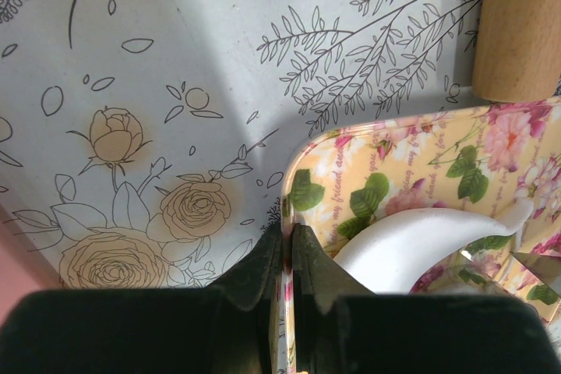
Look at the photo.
**Question:** Robot gripper question: is the yellow floral tray at column 467, row 159 within 200 millimetres of the fingertips in a straight line?
**Answer:** yes

**Question:** What's the sideways direction that gets the gripper clear of the wooden rolling pin?
**Answer:** left

**Question:** Starting from the yellow floral tray at column 467, row 159, which way in the image do you go to reach the wooden rolling pin: up or down?
**Answer:** up

